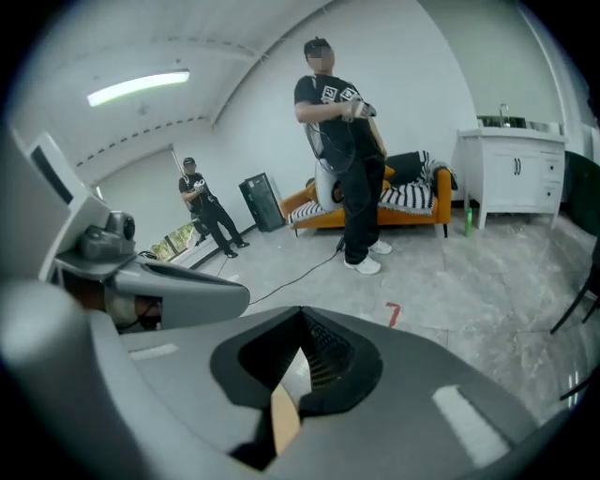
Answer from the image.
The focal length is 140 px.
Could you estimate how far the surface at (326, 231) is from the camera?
Roughly 177.6 centimeters
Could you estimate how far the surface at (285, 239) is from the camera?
Roughly 202.3 centimeters
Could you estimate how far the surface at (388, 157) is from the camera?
Roughly 126.4 centimeters
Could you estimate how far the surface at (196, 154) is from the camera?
Roughly 230.3 centimeters
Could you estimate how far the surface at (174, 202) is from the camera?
Roughly 220.1 centimeters
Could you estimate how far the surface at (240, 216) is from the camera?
Roughly 314.8 centimeters
